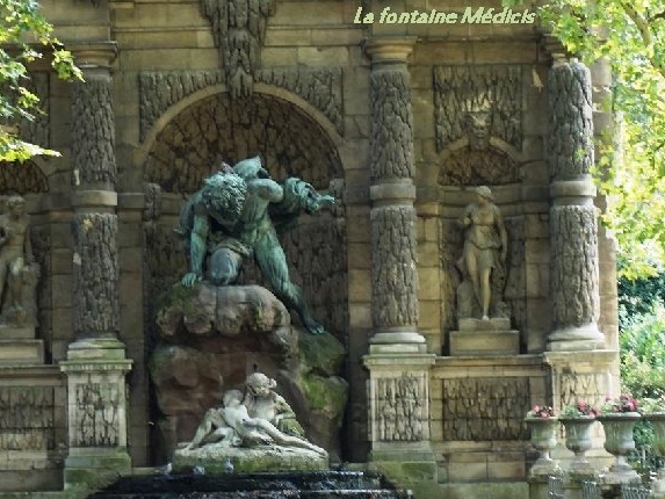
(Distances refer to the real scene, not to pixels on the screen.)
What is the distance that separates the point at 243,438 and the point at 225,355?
5.03 ft

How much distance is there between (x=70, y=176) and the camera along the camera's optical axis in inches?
1147

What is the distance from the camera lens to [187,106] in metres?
29.5

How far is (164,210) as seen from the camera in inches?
1172

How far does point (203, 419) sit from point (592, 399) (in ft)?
17.1

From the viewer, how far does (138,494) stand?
86.1 feet

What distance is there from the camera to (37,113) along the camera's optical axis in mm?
29368

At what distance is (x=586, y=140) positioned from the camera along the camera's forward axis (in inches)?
1147

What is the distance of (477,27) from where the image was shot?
29.6 meters

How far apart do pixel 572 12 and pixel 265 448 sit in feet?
21.9

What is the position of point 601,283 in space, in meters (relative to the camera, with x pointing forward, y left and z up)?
(29.85, -3.71, -0.47)

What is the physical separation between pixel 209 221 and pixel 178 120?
6.13 ft

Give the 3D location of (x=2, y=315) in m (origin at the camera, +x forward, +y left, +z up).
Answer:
(29.25, 4.47, -0.89)

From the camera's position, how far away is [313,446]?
27.2 meters

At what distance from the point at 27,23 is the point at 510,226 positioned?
7.68 metres

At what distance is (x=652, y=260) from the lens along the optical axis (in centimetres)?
4178

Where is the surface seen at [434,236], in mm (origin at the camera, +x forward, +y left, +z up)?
(29664, -1401, 183)

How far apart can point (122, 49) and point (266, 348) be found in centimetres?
473
